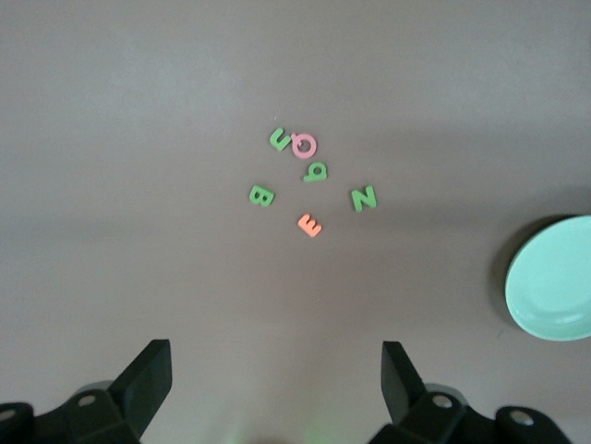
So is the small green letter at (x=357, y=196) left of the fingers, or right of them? right
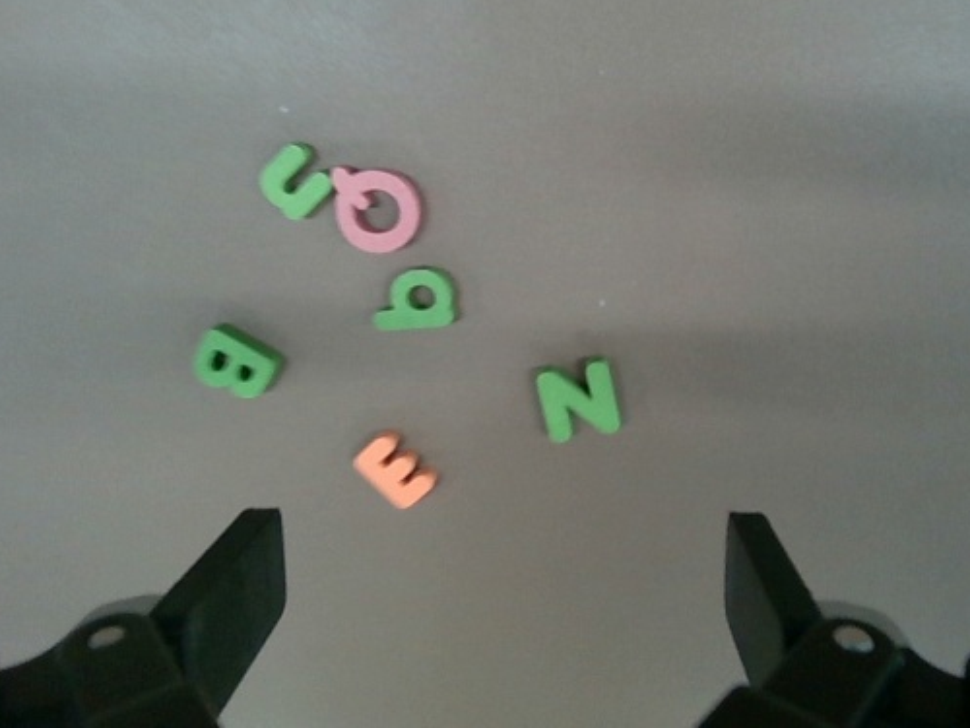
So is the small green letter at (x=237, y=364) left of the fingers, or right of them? left
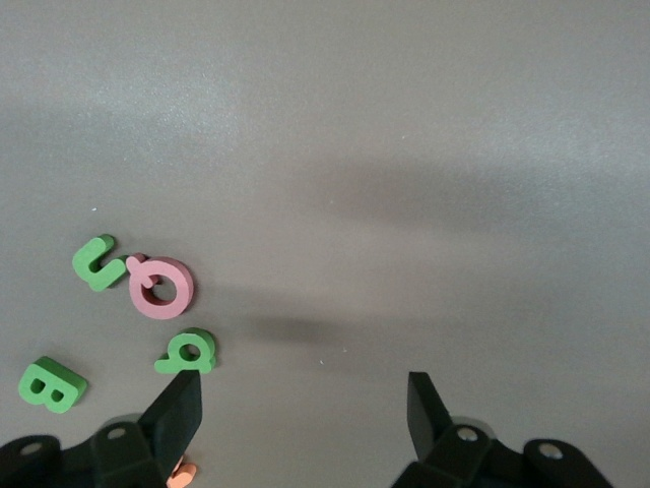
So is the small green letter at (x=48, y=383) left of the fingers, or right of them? left
